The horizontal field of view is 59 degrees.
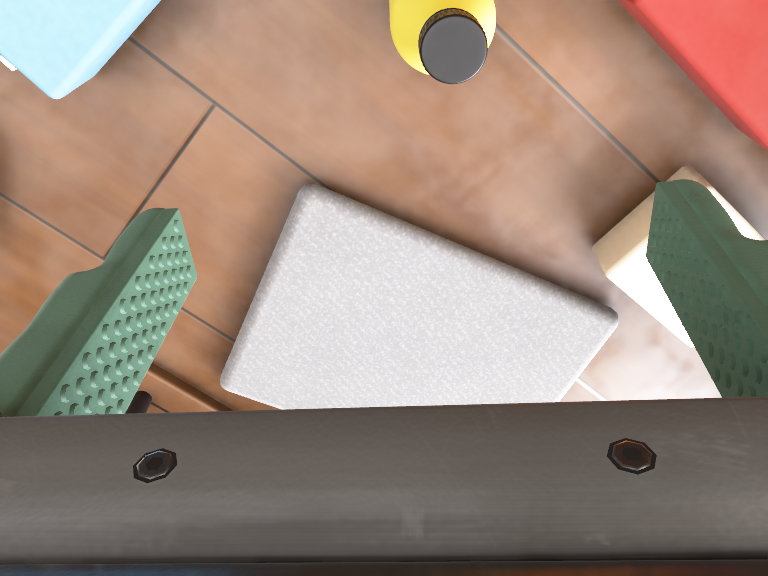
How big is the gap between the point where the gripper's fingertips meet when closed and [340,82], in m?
0.26

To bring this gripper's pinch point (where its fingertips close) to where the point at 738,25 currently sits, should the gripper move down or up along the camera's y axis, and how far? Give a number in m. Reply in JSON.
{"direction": "up", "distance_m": 0.115}

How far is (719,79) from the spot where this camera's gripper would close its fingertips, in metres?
0.26

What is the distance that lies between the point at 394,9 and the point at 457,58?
0.195 feet

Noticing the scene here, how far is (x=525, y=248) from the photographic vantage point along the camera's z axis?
1.503ft

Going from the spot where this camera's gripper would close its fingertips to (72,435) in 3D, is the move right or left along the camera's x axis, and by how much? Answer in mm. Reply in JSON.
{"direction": "left", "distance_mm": 43}

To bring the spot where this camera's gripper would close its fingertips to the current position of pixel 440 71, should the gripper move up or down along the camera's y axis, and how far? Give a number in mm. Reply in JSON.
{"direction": "up", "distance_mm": 70}

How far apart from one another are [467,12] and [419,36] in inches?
0.80

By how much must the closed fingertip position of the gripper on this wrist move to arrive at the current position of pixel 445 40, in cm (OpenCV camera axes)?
(1.6, -7.9, 9.1)

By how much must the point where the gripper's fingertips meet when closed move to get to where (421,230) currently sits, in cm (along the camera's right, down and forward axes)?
(1.7, -2.4, 27.7)

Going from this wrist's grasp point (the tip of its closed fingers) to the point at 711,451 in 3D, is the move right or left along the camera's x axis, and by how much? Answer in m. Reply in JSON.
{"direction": "right", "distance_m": 0.026}

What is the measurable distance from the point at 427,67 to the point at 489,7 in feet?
0.19

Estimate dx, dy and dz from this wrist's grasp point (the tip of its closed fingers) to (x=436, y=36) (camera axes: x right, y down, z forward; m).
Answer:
(0.013, -0.081, 0.090)

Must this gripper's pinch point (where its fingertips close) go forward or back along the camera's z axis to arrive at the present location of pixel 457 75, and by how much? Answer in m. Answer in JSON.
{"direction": "forward", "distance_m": 0.098}

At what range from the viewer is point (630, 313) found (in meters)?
0.48

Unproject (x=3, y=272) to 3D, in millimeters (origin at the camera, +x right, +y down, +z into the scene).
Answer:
(-263, -11, 469)

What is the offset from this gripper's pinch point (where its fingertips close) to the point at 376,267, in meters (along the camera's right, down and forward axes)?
(-0.012, 0.000, 0.282)

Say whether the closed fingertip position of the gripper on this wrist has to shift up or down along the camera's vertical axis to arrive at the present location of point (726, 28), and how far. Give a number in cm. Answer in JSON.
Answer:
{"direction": "up", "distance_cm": 11.4}

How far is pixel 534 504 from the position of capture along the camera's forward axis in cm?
6.5

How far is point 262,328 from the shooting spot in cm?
47.1
